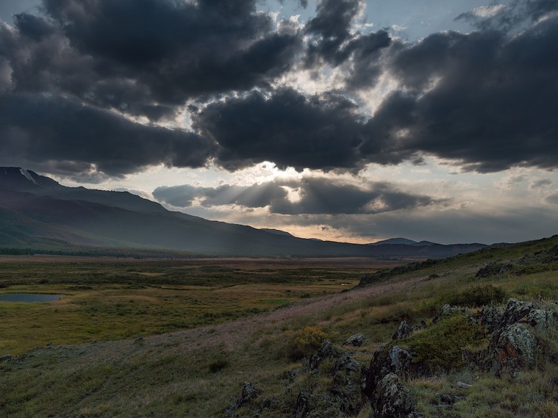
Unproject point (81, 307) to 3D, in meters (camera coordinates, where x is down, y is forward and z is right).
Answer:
(21.67, 68.73, -43.35)

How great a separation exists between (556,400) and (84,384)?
27.0 meters

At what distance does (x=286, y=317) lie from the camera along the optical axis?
1239 inches

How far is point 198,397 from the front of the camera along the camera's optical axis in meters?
16.5

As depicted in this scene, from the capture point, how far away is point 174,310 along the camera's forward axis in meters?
66.5

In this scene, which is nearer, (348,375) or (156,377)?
(348,375)

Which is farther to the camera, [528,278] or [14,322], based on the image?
[14,322]

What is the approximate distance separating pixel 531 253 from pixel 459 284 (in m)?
23.8

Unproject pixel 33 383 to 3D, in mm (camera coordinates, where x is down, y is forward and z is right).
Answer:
(13666, 24467, -19222)

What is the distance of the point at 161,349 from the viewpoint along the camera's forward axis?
28.0 metres

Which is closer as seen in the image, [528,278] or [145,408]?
[145,408]

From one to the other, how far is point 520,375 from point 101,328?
57784 mm

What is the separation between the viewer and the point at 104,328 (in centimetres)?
5101

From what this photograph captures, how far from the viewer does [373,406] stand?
9139 millimetres

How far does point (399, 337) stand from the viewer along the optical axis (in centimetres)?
1515

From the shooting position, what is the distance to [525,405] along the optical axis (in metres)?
7.10

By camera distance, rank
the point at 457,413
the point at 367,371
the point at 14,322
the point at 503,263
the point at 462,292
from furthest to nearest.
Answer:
the point at 14,322, the point at 503,263, the point at 462,292, the point at 367,371, the point at 457,413

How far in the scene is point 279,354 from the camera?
65.7ft

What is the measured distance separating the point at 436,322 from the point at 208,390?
12.1 m

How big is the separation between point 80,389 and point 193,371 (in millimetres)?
8339

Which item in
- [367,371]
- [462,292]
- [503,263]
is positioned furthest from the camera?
[503,263]

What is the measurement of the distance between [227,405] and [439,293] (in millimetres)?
17487

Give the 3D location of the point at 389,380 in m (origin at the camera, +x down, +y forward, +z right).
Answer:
(4.80, 8.93, 3.08)
